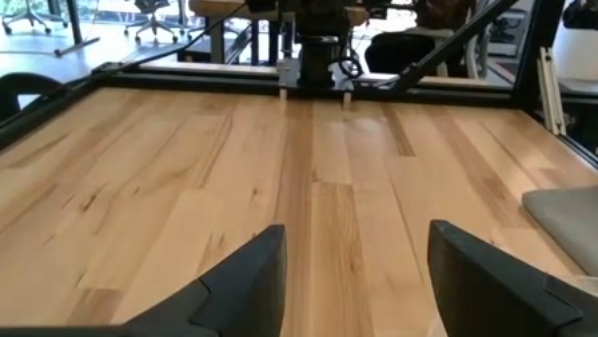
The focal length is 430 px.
At what distance from the camera does the surface at (490, 153) appear? Roughly is fine.
It's 59 cm away.

How much distance lies between the surface at (578, 174) and the surface at (375, 203), point to point? Roughly is fine.
Approximately 29 cm.

Work out how far the surface at (490, 153) is from the surface at (0, 39). Roughly is fine.
roughly 517 cm

What distance separates the surface at (578, 174) from the camera? Roughly is fine.
About 54 cm from the camera.

Based on this photo, what's the distance between the surface at (533, 324) and the surface at (559, 214)? Roughly is fine.
Around 44 cm.

